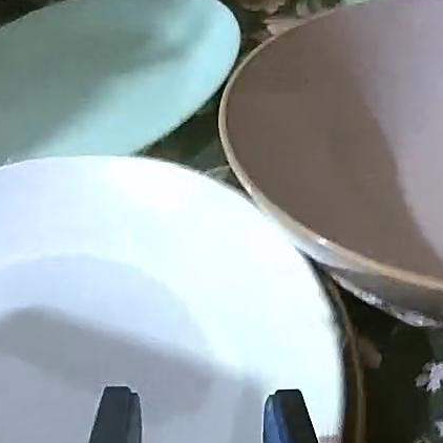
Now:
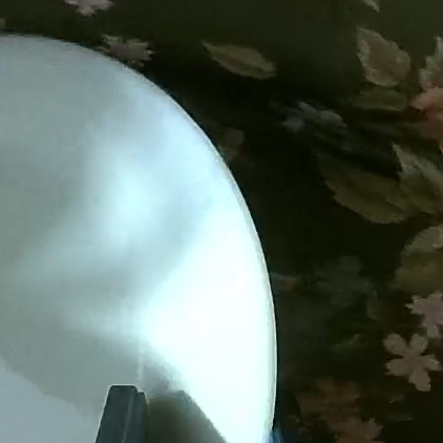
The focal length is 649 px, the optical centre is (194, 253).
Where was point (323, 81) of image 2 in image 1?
out of view
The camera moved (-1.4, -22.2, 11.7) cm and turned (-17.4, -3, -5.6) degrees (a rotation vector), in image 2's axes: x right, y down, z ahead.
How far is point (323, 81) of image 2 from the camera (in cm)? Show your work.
Same point in image 1: out of view, so can't triangulate
Depth ≈ 16.3 cm
